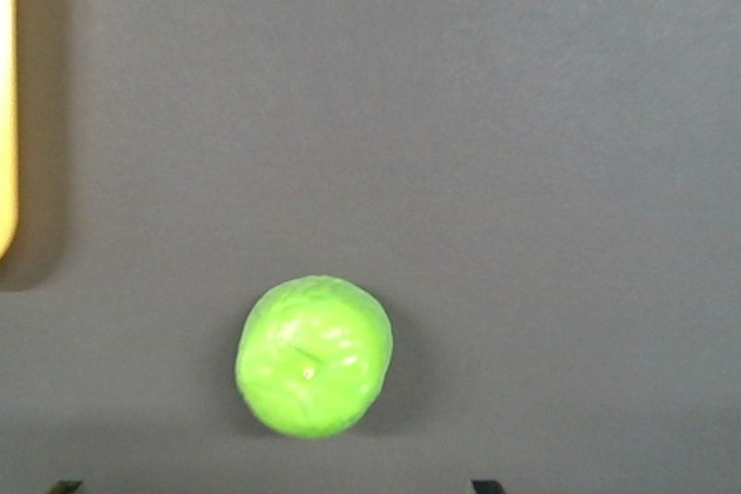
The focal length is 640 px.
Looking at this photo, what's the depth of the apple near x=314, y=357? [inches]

About 11.0 in.

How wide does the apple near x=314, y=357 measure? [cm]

About 6.8 cm.

